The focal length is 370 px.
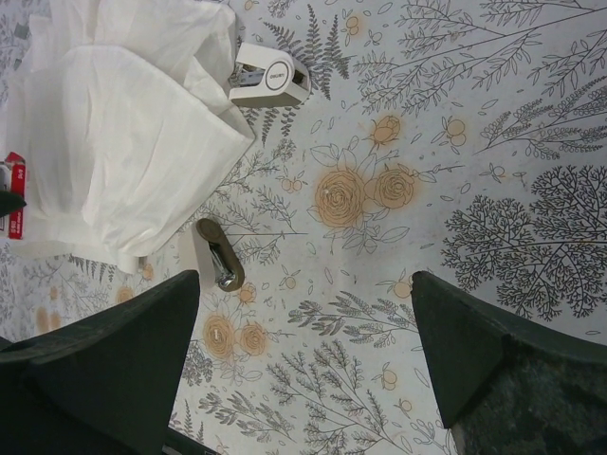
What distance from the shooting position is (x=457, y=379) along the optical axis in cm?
10.4

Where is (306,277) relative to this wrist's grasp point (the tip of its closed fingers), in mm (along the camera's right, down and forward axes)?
(1, 16, 133)

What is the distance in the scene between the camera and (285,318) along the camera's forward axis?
29.3cm

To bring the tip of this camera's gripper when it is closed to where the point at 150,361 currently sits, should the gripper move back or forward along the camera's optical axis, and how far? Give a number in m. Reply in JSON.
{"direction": "back", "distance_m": 0.047}

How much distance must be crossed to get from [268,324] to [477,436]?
22.5 cm

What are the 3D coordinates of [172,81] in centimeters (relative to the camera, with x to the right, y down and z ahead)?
(-11.3, -12.6, 30.8)

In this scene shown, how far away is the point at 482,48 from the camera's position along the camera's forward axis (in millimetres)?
215

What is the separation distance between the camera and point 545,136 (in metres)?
0.198

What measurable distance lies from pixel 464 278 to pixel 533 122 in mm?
95

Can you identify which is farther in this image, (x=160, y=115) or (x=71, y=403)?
(x=160, y=115)

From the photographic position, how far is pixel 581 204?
0.190 metres

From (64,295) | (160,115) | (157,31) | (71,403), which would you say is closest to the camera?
(71,403)

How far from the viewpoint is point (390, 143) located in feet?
0.806

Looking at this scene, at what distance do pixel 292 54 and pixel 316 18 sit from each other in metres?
0.031

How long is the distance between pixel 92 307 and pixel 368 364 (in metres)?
0.364

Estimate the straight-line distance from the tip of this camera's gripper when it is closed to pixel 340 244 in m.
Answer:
0.120

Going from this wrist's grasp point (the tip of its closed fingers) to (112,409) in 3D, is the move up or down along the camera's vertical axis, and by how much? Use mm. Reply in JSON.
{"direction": "down", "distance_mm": 22}

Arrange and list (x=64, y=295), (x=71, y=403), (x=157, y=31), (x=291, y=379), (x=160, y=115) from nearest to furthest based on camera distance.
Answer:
(x=71, y=403)
(x=291, y=379)
(x=160, y=115)
(x=157, y=31)
(x=64, y=295)

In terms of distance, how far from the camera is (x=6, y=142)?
1.494 ft

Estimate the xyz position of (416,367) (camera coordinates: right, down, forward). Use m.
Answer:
(0.071, 0.087, 0.238)

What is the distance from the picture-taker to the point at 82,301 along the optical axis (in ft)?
1.527

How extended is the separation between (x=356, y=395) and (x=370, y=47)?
0.242m

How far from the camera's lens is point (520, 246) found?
20.5cm

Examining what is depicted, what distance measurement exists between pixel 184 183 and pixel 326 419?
0.728 ft

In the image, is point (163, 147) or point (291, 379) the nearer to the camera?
point (291, 379)

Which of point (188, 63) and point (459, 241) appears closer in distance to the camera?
point (459, 241)

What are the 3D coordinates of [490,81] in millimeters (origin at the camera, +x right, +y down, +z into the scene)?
(106, -87, 213)
